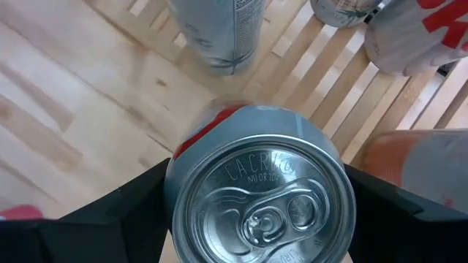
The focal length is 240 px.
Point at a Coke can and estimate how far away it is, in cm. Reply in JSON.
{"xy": [417, 33], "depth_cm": 15.3}
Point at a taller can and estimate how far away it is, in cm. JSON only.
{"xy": [220, 23], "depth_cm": 11.1}
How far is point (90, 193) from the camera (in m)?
0.387
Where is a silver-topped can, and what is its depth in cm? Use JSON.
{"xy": [340, 13], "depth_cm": 19.4}
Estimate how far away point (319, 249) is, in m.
0.077
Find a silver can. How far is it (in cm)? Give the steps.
Pixel: (259, 194)
Opposite edges: (165, 180), (349, 182)
Span in pixels = √((349 - 165)² + (182 - 180)²) = 184 px
True span ≈ 5.9 cm
Depth = focal length · true span / span in pixels = 240 · 5.9 / 184 = 7.7 cm
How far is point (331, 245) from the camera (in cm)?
7.7
